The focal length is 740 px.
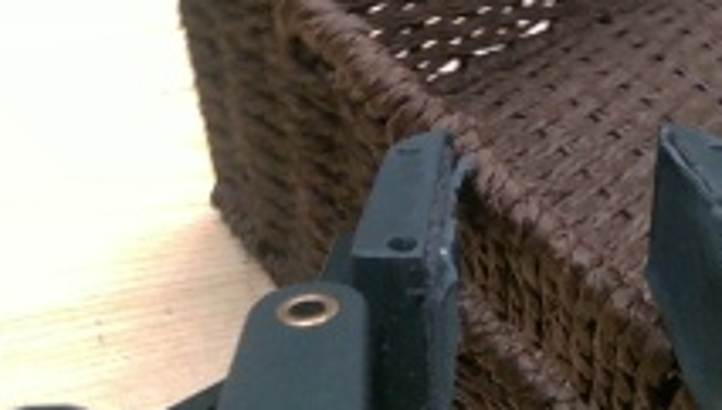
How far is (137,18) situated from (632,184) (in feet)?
0.688

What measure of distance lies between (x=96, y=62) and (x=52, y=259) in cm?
9.0

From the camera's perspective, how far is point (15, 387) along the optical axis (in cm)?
21.8

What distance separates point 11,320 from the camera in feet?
0.757

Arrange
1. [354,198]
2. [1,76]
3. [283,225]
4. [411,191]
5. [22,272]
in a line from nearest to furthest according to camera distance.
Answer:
[411,191] → [354,198] → [283,225] → [22,272] → [1,76]

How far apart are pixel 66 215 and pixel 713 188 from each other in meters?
0.217

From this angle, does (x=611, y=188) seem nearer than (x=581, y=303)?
No

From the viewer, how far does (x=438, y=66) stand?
271 mm

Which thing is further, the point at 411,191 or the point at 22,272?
the point at 22,272

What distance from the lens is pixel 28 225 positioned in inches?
9.89

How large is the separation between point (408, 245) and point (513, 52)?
8.71 inches

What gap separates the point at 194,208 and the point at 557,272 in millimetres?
173

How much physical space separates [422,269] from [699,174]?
0.038 m

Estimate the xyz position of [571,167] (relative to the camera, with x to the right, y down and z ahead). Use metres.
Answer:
(0.074, -0.013, 0.252)

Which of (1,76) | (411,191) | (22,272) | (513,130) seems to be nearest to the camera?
(411,191)

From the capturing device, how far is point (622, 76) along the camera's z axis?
0.280 m

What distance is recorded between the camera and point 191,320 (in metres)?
0.230

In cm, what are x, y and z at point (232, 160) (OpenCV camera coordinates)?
(-3.7, -1.3, 22.6)

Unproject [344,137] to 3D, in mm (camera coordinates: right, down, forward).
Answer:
(-3, -15, 162)

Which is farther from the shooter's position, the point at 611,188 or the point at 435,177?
the point at 611,188

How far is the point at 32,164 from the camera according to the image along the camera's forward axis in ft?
0.875

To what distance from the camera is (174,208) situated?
0.255 m

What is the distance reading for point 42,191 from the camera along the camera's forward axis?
10.21 inches
